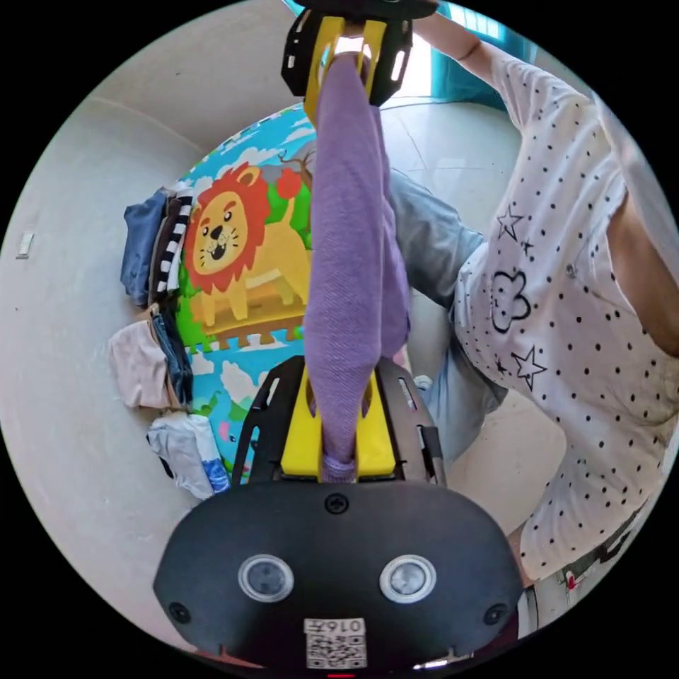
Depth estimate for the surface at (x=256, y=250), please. 52.1 centimetres from the camera.
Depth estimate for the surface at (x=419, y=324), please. 116.0 centimetres from the camera.
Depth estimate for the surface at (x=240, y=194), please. 50.5 centimetres from the camera.
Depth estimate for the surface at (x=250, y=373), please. 59.7 centimetres from the camera.
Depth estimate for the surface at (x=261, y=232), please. 50.7 centimetres from the camera.
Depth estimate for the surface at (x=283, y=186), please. 46.3 centimetres from the camera.
